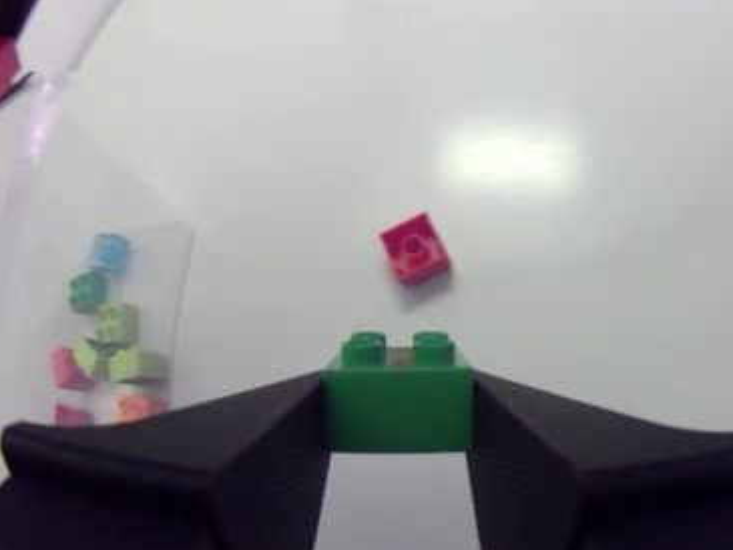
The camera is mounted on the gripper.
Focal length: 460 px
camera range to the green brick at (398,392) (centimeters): 9.5
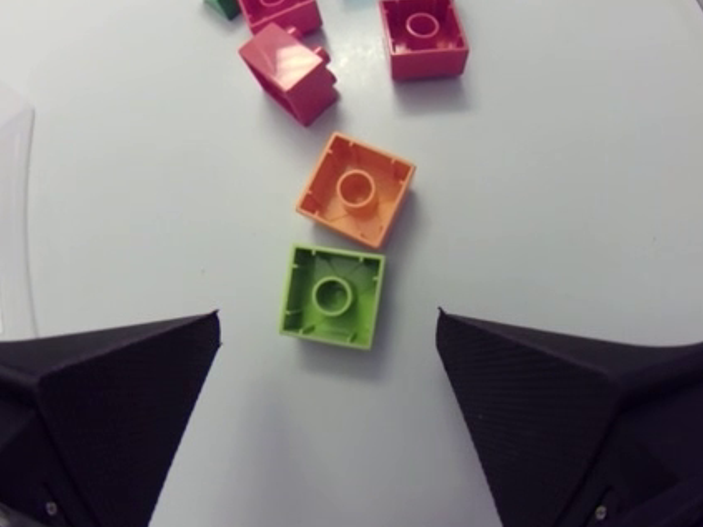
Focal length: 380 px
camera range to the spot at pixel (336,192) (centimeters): 12.6
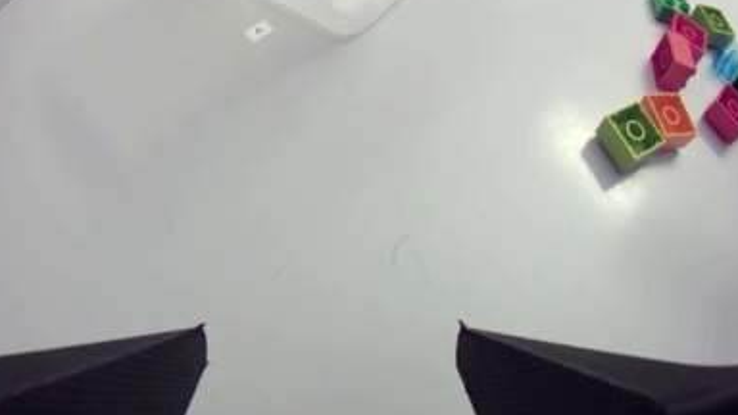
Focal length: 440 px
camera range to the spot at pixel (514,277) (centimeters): 21.8
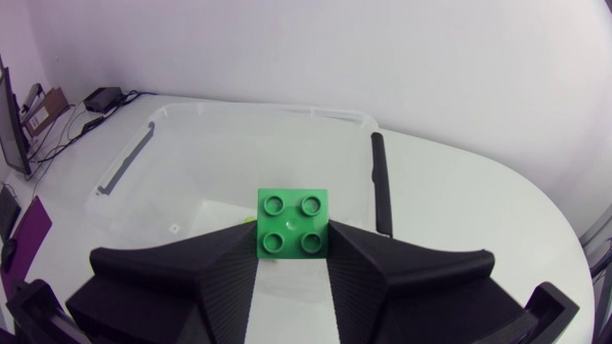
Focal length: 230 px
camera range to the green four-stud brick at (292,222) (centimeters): 9.7
